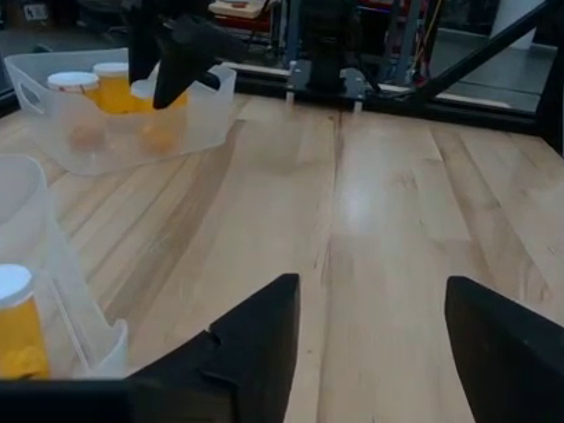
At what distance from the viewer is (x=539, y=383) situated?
2.39 inches

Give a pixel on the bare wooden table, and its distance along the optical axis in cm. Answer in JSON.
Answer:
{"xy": [448, 219], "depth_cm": 43.0}

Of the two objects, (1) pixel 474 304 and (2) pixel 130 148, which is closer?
(1) pixel 474 304

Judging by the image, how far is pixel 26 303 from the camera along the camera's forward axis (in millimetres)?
226

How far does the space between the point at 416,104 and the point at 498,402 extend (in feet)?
2.22

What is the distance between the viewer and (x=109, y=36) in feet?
11.77

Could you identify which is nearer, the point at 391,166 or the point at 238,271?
the point at 238,271

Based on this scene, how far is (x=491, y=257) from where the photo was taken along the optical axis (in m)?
0.38

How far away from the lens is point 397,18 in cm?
245.2

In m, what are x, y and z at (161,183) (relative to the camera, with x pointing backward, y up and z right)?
(-0.448, 0.027, -0.114)

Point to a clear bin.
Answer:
[46, 268]

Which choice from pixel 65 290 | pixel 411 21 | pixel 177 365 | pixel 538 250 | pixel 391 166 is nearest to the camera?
pixel 177 365

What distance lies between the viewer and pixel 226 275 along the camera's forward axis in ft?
1.09

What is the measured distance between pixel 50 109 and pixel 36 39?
3.72m

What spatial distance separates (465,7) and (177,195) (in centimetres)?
462.4

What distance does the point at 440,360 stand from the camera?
27.3 cm

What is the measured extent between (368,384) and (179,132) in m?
0.35

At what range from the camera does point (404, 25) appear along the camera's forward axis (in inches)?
97.52

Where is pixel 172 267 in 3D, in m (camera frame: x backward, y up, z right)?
(-0.338, -0.041, -0.079)
